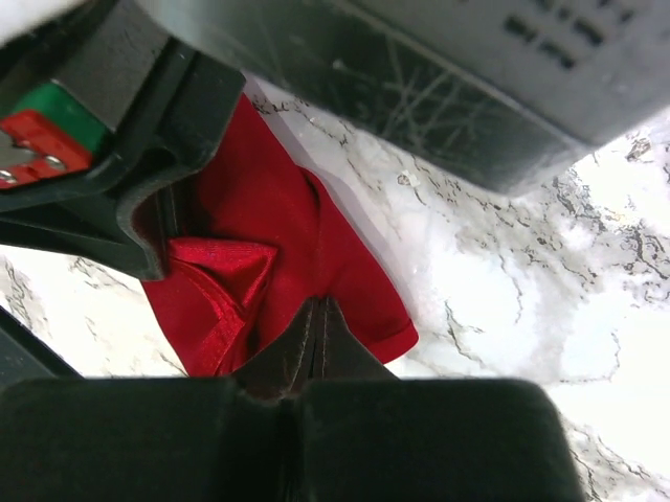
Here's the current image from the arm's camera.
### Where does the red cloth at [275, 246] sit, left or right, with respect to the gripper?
left

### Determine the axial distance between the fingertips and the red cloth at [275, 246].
19 mm

